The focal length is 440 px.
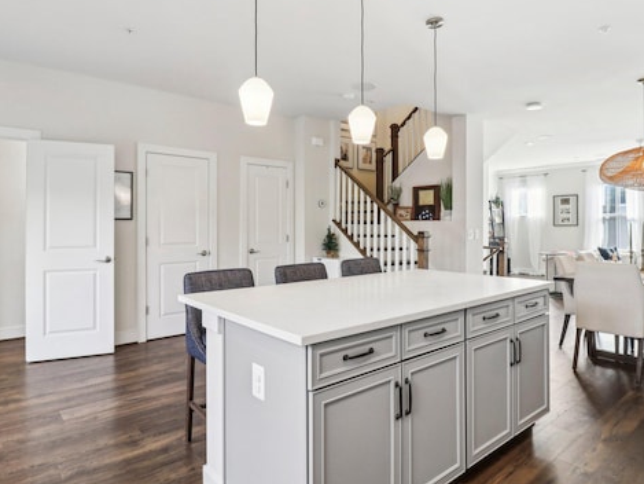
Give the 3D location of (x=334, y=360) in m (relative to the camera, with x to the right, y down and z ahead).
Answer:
(0.05, 0.41, 1.54)

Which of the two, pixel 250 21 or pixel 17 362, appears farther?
pixel 17 362

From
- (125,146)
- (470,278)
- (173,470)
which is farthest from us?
(125,146)

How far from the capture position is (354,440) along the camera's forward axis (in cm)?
161

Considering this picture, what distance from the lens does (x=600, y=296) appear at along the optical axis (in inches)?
138

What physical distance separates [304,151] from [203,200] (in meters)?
1.49

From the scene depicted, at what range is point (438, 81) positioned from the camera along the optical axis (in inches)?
170

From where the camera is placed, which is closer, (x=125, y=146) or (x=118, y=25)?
(x=118, y=25)

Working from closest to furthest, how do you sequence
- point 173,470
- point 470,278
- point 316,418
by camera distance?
1. point 316,418
2. point 173,470
3. point 470,278

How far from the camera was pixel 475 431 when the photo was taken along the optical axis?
2.12 metres

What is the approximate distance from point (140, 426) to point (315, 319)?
1.77m

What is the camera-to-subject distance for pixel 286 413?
156 cm

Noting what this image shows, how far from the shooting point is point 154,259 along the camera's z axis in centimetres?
492

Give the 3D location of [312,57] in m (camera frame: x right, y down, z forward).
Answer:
(-0.08, -1.61, 3.80)

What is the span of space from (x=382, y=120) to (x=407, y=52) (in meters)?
4.48

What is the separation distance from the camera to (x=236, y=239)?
18.0 feet

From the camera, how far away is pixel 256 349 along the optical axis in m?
1.72

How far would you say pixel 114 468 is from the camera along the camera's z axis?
2344mm

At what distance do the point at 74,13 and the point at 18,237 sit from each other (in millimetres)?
3040

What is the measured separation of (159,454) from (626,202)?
31.3 feet

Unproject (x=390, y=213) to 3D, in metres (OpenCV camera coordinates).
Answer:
(0.89, -0.37, 5.59)

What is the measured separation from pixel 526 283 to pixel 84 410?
9.77ft

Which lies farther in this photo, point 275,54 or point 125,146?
point 125,146
